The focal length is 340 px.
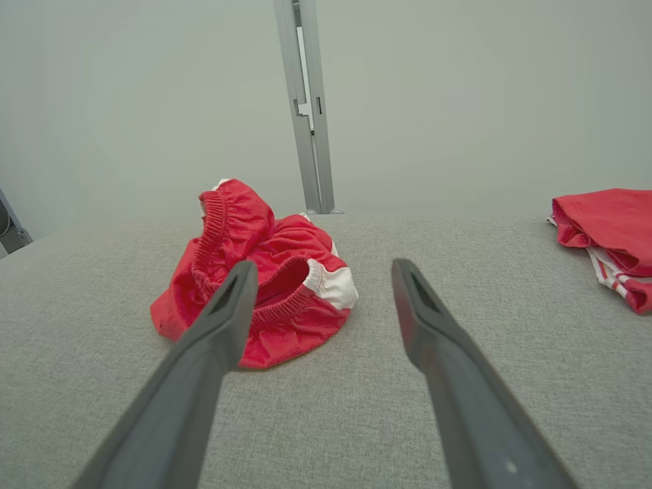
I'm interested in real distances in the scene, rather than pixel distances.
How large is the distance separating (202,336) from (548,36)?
78.6cm

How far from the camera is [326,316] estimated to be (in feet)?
0.864

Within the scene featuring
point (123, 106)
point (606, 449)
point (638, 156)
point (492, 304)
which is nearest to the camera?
point (606, 449)

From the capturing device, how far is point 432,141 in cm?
73.0

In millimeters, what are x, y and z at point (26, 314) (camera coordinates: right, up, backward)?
(-334, -79, -351)

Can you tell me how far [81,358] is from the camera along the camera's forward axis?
283mm

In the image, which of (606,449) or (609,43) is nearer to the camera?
(606,449)

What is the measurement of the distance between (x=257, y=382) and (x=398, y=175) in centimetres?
63.4

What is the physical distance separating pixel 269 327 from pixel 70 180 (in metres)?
1.031

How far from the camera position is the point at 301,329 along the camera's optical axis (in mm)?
257

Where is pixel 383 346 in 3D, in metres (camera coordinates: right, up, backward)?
(0.044, -0.078, -0.259)

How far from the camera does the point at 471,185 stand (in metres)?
0.761

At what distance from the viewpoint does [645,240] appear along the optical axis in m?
0.308

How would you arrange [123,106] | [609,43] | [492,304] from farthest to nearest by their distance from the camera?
1. [123,106]
2. [609,43]
3. [492,304]

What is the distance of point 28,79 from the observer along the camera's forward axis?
81.3cm

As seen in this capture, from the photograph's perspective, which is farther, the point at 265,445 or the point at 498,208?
the point at 498,208

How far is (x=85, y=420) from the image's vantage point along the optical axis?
9.18 inches

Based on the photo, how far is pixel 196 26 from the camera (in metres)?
0.696

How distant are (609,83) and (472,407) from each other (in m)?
0.817

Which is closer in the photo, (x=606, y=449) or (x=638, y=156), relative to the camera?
(x=606, y=449)

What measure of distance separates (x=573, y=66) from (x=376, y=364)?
0.699m

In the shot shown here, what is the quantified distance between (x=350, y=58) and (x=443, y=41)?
178 millimetres

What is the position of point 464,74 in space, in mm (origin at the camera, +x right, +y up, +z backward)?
(269, 331, -657)
